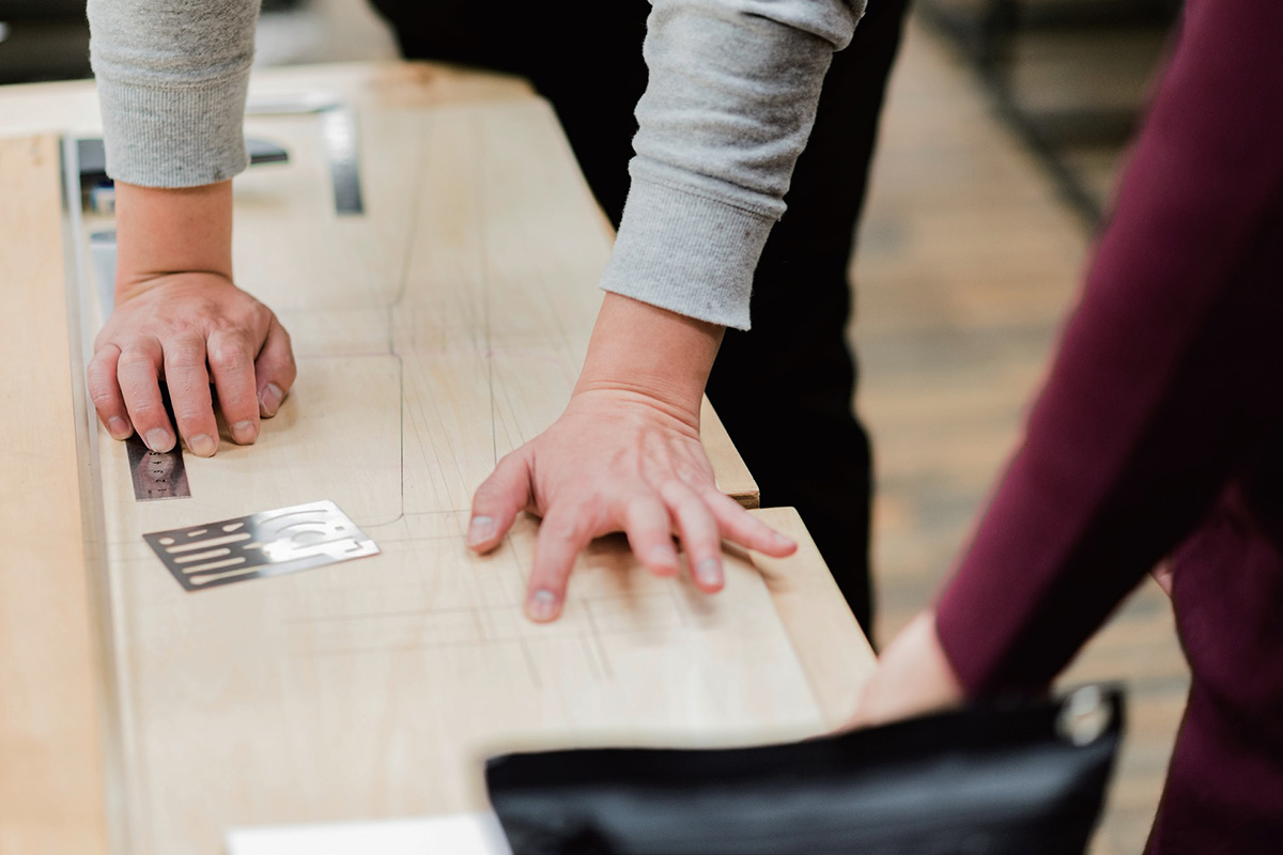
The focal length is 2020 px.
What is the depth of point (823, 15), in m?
1.106
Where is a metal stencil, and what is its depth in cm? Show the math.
Position in the image: (261, 545)
Opposite edges: (160, 558), (364, 532)
Apparent size = √((364 − 160)² + (558 − 532)²) = 206 px
Actual size ≈ 11.1 cm
Distance from the camera = focal length × actual size / apparent size = 2020 × 11.1 / 206 = 108.8 cm
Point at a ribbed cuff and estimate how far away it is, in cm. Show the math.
Position in the image: (686, 254)
Opposite edges: (620, 230), (752, 277)
Apparent size = √((752 − 620)² + (277 − 230)²) = 140 px
Actual size ≈ 8.0 cm
Distance from the camera = focal length × actual size / apparent size = 2020 × 8.0 / 140 = 115.4 cm
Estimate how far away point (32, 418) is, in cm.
120.7
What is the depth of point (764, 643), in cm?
103.2
